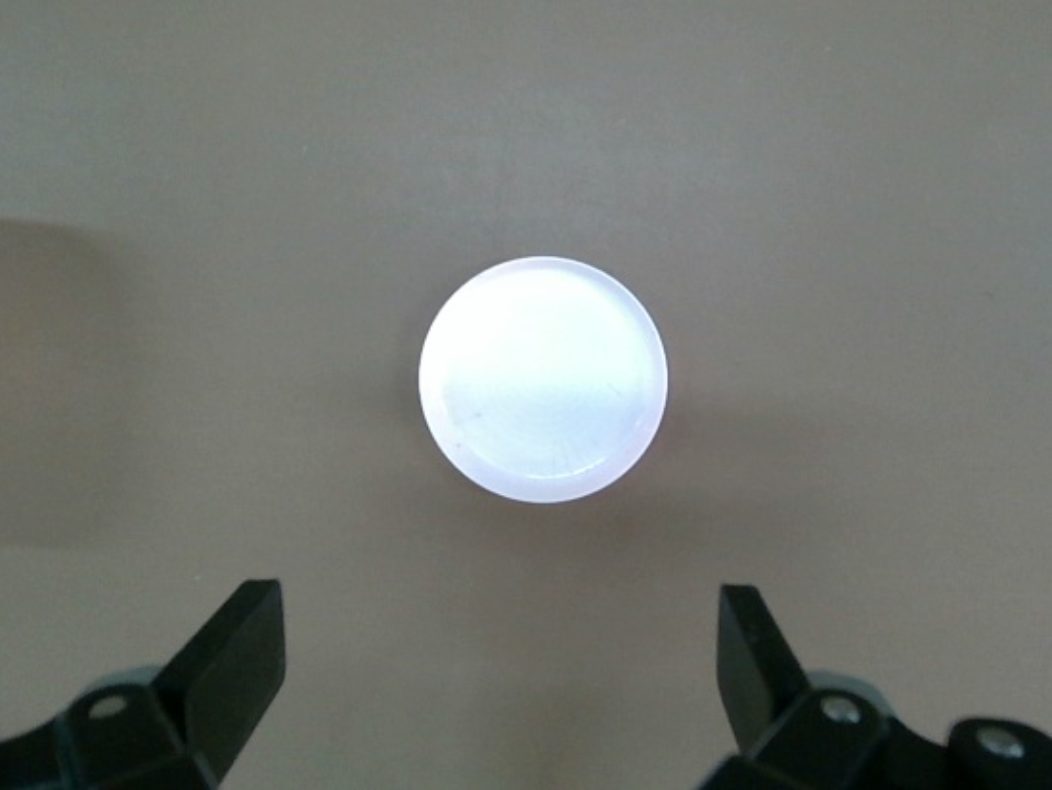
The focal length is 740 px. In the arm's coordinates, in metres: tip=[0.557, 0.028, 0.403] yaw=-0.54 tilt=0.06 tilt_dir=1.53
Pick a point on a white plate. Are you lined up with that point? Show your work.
White plate: pixel (544, 377)
Going straight down, the gripper lands at: (554, 379)
Offset right in the image ≈ -0.008 m
Offset up in the image ≈ 0.001 m
Image right, in the arm's axes = (cos(yaw), sin(yaw)) = (cos(-0.54), sin(-0.54)) = (0.858, -0.514)
Image up, in the arm's axes = (-sin(yaw), cos(yaw)) = (0.514, 0.858)
Move = offset right · image right + offset up · image up = -0.008 · (0.858, -0.514) + 0.001 · (0.514, 0.858) = (-0.006, 0.005) m
New position = tip + move = (0.557, 0.028) + (-0.006, 0.005) = (0.551, 0.033) m
Distance to move = √((-0.006)² + 0.005²) = 0.008 m
Lined up (within 0.02 m)? 0.008 < 0.02, so yes
